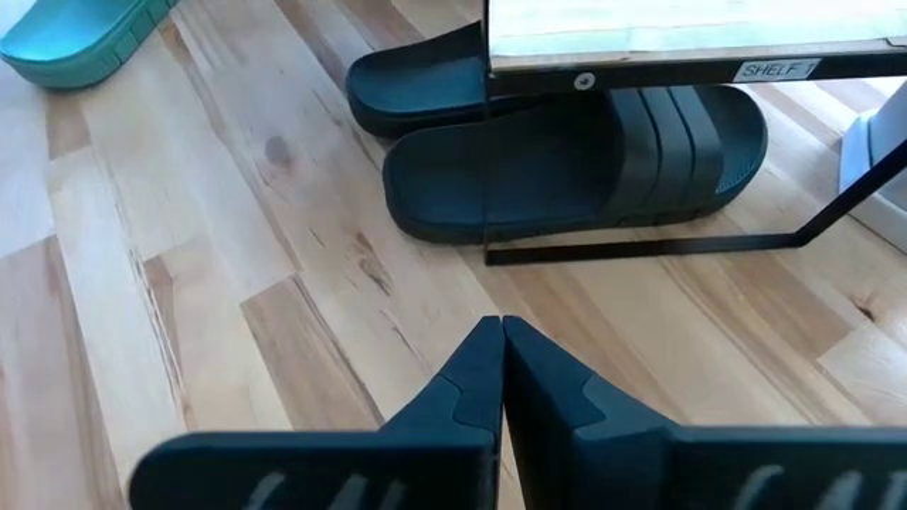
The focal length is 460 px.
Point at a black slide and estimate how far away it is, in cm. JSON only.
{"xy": [631, 156], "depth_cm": 25.7}
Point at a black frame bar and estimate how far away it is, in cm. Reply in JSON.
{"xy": [858, 64], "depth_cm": 16.6}
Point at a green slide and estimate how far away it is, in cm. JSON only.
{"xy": [74, 37], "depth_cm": 36.9}
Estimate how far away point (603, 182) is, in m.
0.285
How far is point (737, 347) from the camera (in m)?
0.264
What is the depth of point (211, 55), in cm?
39.2
